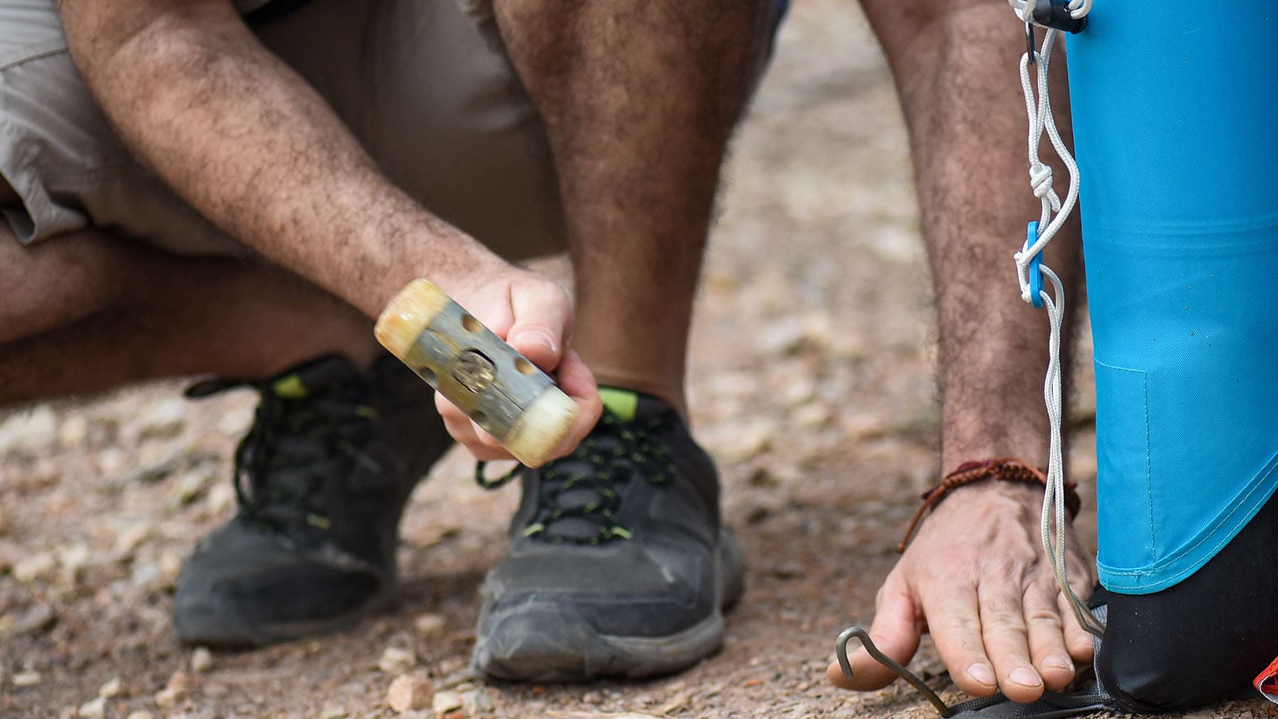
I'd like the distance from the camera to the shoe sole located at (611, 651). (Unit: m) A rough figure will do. Roughly 1.34 meters
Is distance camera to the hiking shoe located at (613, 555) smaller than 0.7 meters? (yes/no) No
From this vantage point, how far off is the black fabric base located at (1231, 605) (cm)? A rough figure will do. Roughly 117 centimeters
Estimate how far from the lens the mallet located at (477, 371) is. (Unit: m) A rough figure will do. Roughly 1.18 meters
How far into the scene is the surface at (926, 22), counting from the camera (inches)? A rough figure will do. Roughly 56 inches
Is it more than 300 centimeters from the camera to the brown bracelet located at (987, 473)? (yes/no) No
